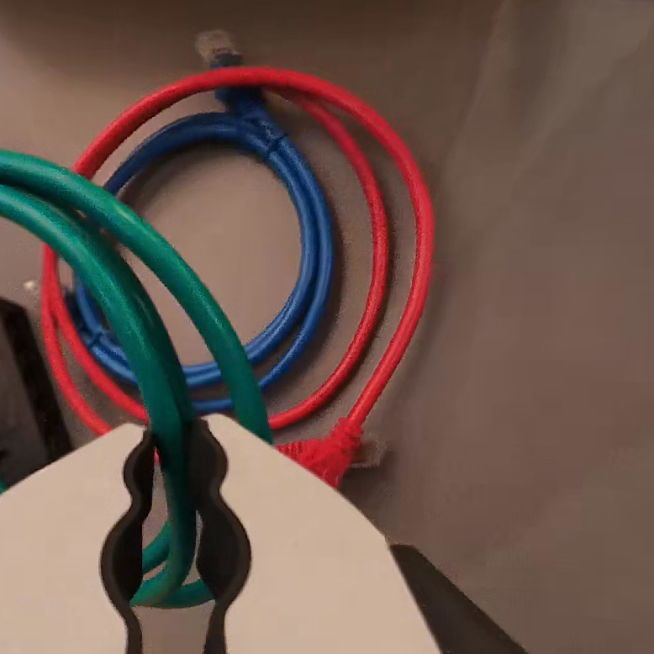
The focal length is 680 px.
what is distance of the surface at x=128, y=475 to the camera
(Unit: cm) 10.2
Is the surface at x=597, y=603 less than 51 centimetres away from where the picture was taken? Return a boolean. true
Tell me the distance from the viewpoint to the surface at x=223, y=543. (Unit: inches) 3.7
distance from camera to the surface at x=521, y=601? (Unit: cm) 24.2
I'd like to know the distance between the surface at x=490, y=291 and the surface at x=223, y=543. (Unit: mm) 194
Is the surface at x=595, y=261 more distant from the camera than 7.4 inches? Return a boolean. true
